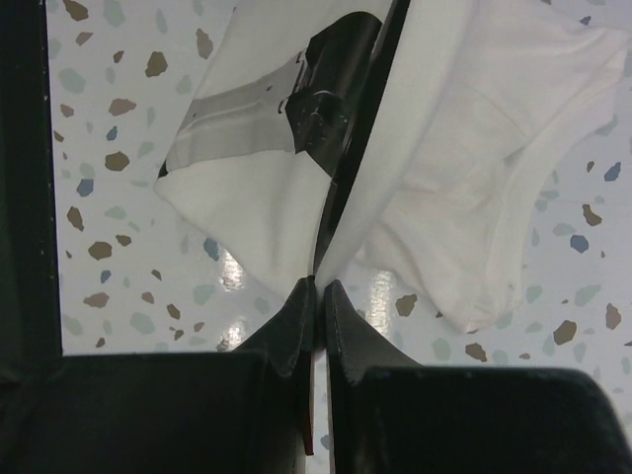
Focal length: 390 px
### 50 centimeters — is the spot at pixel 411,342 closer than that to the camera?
Yep.

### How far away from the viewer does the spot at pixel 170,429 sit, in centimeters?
3 centimeters.

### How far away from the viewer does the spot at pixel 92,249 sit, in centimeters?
30 centimeters.

